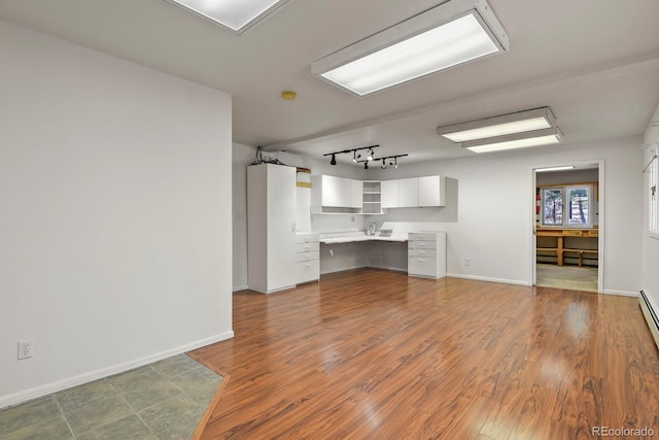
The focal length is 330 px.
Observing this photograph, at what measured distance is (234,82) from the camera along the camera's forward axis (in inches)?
123

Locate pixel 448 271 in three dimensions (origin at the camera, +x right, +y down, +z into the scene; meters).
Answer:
(2.51, 1.09, 6.99)

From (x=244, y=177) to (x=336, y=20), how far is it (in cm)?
389

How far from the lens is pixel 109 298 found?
2.61 metres

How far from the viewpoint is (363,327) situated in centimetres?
374

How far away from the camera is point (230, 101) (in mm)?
3404

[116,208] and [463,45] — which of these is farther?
[116,208]

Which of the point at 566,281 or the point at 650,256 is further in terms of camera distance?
the point at 566,281

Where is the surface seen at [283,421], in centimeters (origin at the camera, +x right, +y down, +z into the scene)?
(-28, 122, 200)

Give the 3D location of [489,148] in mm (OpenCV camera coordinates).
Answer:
(2643, -1173, 5465)

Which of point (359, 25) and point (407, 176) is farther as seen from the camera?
point (407, 176)

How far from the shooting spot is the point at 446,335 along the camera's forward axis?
3.49m

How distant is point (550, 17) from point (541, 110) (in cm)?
190

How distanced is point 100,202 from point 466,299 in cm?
477

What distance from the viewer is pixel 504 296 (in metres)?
5.22

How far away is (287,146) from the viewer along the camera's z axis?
5.62m

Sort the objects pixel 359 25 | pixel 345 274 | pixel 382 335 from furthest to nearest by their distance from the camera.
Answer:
1. pixel 345 274
2. pixel 382 335
3. pixel 359 25

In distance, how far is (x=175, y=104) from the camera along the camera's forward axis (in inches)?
119

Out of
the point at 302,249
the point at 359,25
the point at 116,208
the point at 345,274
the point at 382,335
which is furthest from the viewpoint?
the point at 345,274

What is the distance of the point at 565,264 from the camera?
8.65 m

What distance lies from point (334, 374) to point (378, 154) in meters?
4.57

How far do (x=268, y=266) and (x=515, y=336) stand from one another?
11.5 feet

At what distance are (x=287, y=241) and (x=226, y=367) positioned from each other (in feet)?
9.78
